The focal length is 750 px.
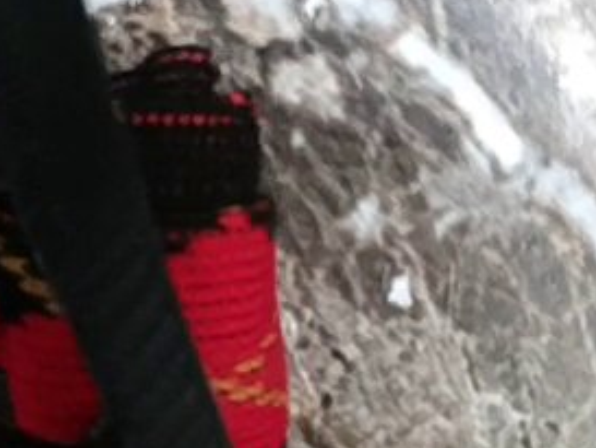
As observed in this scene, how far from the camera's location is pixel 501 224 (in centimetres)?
10.2

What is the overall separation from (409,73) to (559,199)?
0.027 m

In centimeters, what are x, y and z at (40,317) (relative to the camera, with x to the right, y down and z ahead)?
(-2.5, 0.9, 7.0)

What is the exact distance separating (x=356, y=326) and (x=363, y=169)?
0.022m

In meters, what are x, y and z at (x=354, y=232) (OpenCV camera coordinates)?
(0.008, 0.001, 0.104)

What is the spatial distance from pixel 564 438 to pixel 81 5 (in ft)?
0.291

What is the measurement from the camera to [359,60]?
0.102 metres

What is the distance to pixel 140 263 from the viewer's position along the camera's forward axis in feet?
0.205

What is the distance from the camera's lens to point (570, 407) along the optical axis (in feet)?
0.336

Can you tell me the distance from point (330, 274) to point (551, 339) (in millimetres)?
33

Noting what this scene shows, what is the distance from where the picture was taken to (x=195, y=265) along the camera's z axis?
83mm

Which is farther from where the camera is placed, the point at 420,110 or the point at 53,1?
the point at 420,110

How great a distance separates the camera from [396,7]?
10.2cm

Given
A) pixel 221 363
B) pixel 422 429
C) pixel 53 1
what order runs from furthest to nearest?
pixel 422 429 → pixel 221 363 → pixel 53 1

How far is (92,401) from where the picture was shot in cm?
6.7

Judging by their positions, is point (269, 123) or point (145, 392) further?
point (269, 123)

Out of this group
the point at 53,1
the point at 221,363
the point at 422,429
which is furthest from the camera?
the point at 422,429

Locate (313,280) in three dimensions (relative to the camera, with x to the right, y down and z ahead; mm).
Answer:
(2, 8, 105)

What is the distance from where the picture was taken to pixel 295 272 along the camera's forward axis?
105mm

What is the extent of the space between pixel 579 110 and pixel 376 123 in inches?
1.15

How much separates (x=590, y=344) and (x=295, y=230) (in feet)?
0.150

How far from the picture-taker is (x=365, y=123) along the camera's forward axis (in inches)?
4.05
